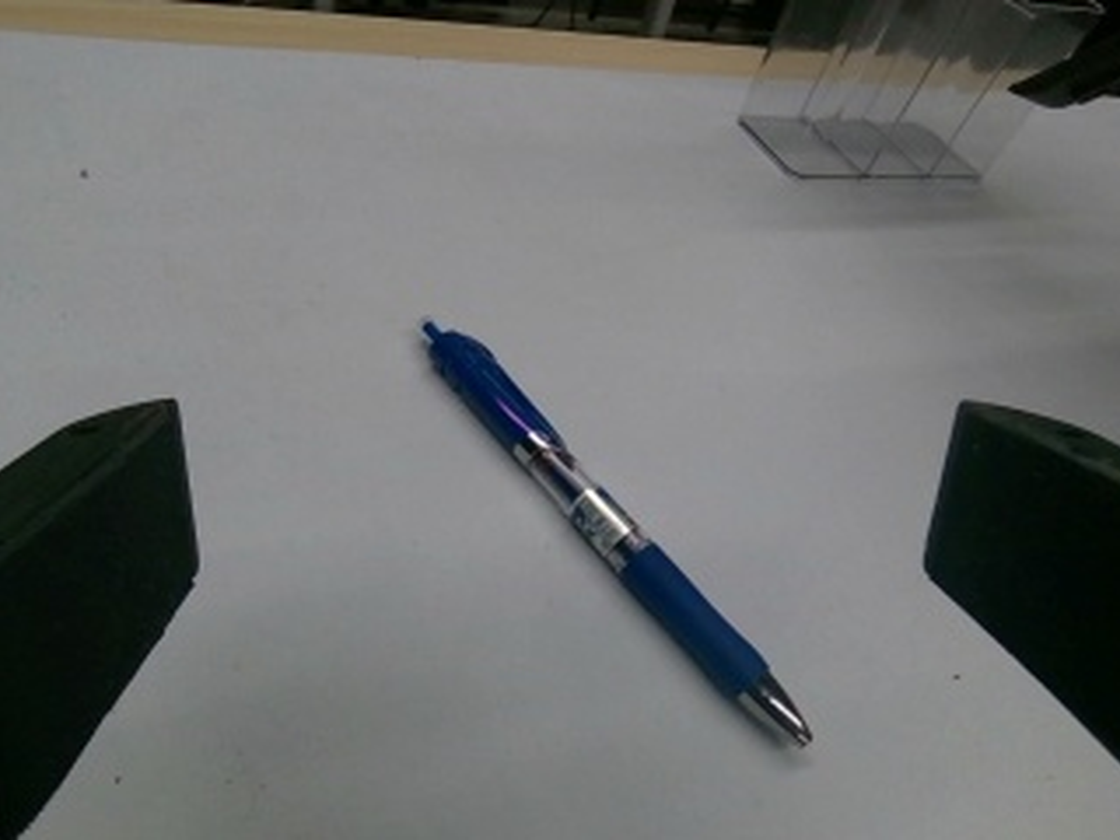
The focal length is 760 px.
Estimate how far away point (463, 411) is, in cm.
21.9
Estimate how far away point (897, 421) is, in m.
0.25
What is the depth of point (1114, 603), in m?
0.07
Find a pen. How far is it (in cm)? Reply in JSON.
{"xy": [736, 666], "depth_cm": 17.0}
